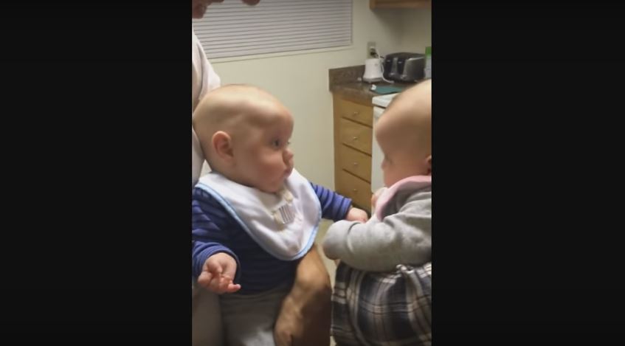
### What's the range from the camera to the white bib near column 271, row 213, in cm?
about 114.6 centimetres

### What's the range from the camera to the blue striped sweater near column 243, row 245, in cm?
about 113.5 centimetres

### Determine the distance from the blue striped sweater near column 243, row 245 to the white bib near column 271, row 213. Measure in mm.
about 61 millimetres

